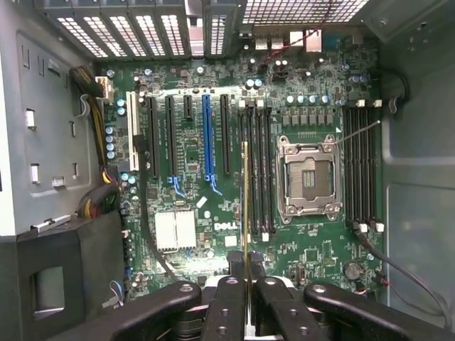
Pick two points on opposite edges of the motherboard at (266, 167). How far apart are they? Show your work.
Actual size ≈ 30.4 cm
Edges: (120, 174), (379, 162)
Apparent size = √((379 - 120)² + (174 - 162)²) = 259 px
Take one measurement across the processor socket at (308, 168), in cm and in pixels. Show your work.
Actual size ≈ 8.4 cm
Edges: (307, 143), (310, 215)
Apparent size = √((310 - 307)² + (215 - 143)²) = 72 px
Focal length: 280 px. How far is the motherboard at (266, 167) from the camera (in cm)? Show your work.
Depth = focal length × actual size / apparent size = 280 × 30.4 / 259 = 32.9 cm
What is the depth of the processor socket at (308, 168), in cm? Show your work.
Depth = focal length × actual size / apparent size = 280 × 8.4 / 72 = 32.7 cm
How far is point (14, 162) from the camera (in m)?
0.176
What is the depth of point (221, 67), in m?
0.319
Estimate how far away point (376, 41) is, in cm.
32.8
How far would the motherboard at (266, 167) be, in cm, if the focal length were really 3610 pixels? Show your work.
Depth = focal length × actual size / apparent size = 3610 × 30.4 / 259 = 423.7 cm
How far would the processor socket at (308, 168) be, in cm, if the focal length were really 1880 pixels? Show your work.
Depth = focal length × actual size / apparent size = 1880 × 8.4 / 72 = 219.3 cm
